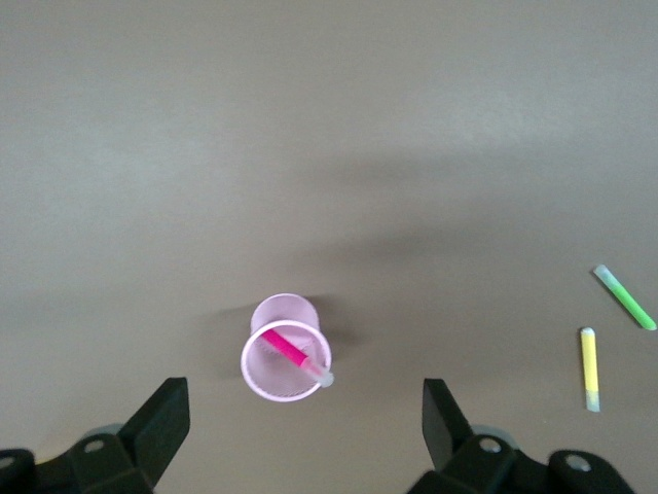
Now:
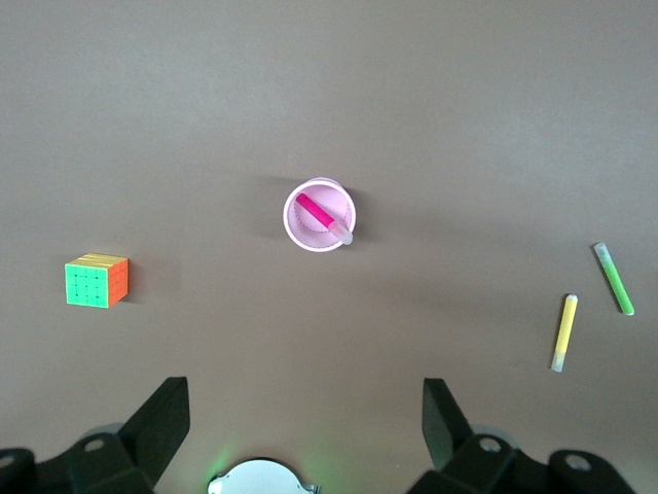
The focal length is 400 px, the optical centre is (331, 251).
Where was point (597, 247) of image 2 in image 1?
[598, 271]
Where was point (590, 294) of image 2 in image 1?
[605, 321]
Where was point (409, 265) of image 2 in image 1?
[403, 355]
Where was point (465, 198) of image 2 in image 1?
[442, 265]
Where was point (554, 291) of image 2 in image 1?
[566, 330]
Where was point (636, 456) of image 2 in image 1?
out of view
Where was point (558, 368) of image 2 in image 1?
[595, 408]
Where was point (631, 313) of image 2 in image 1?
[654, 327]
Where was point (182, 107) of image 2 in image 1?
[87, 267]
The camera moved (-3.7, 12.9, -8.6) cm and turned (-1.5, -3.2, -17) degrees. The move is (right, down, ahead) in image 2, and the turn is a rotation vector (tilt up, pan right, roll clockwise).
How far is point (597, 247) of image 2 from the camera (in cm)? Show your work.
Same point in image 1: (598, 271)
Lens distortion: small
Corrected for the turn = (598, 271) rotated by (1.5, 3.2, 17) degrees = (613, 345)
Disparity in y = 345 - 247 = 98 px
Pixels from centre = 345 - 251 = 94 px
Depth = (focal length × move down - pixels from centre × move ahead) / disparity = (400 × 12.9 - 94 × (-8.6)) / 98 = (5160 - (-808.4)) / 98 = 5968.4 / 98 = 60.9 cm
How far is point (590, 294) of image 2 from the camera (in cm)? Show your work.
Same point in image 1: (605, 321)
Lens distortion: small
Corrected for the turn = (605, 321) rotated by (1.5, 3.2, 17) degrees = (604, 396)
Disparity in y = 396 - 294 = 102 px
Pixels from centre = 396 - 251 = 145 px
Depth = (focal length × move down - pixels from centre × move ahead) / disparity = (400 × 12.9 - 145 × (-8.6)) / 102 = (5160 - (-1247)) / 102 = 6407 / 102 = 62.8 cm
